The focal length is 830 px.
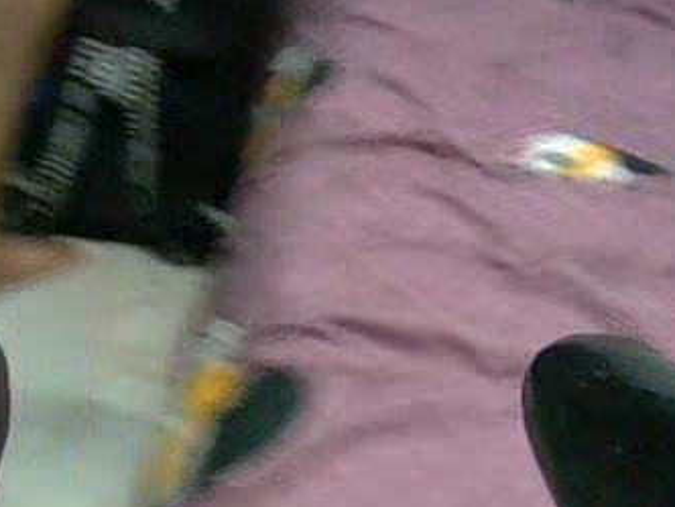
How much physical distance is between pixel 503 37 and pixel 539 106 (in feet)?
0.48

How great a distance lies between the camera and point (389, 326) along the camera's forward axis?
53.6 cm

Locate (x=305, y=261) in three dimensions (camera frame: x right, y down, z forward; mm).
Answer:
(-24, 7, 592)

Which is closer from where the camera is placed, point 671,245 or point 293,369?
point 293,369

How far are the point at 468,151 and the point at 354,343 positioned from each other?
0.30 meters

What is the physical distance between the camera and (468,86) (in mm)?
870

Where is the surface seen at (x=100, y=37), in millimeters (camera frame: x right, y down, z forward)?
(-311, -281, 1073)

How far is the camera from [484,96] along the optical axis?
85.5 cm

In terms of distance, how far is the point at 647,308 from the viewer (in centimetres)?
60.4

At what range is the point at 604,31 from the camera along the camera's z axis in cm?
102.3

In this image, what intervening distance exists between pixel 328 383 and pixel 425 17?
604 mm

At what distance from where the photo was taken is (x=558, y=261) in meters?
0.63

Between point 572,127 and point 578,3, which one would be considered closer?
point 572,127

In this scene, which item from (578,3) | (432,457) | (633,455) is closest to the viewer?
(633,455)

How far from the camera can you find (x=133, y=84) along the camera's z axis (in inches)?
43.45

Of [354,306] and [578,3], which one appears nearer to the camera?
[354,306]

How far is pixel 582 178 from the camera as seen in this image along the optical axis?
0.74 meters

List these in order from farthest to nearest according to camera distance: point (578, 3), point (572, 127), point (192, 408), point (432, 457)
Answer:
point (578, 3) → point (572, 127) → point (192, 408) → point (432, 457)

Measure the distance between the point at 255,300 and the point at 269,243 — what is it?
0.238 ft

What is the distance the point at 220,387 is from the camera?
0.52 meters

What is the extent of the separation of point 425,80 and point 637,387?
0.80 metres

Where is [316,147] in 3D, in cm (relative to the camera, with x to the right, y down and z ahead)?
(-2.1, -9.1, 74.2)
